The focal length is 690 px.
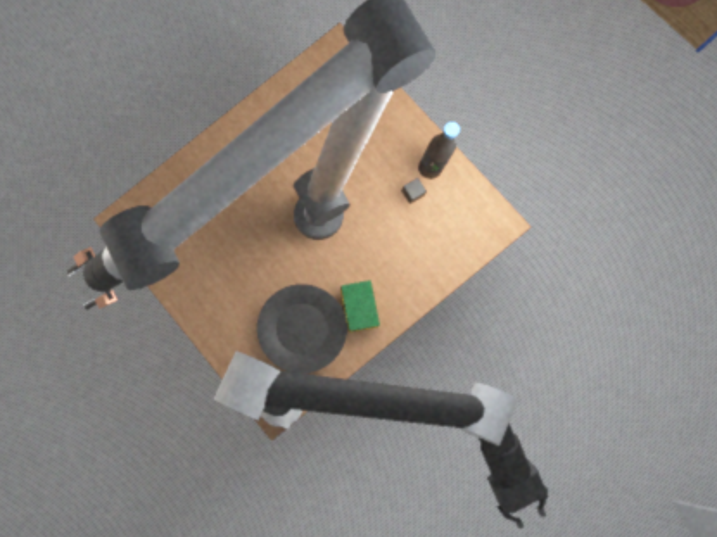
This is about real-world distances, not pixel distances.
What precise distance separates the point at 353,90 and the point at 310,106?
64mm

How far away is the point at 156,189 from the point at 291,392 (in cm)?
82.2

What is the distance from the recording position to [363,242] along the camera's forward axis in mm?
1712

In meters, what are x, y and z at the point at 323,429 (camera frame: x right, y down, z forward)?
(-0.111, 0.521, 2.211)

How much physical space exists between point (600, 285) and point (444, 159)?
100.9 cm

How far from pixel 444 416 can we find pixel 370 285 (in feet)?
1.666

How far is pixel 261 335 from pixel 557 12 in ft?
5.533

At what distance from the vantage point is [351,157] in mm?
1295

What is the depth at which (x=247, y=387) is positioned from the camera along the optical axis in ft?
3.473

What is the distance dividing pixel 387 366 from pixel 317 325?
26.65 inches

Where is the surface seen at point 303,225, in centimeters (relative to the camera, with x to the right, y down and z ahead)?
(-13.5, -10.4, 167.0)

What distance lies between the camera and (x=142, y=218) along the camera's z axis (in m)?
1.021

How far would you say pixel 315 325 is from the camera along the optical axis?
1.653m

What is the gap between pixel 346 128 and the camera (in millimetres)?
1192

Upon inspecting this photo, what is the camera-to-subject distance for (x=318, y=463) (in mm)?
2186

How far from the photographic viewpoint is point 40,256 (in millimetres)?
2237

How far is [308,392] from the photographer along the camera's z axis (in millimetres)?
1108

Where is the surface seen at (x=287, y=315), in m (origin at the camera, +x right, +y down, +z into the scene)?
(-0.171, 0.112, 1.652)
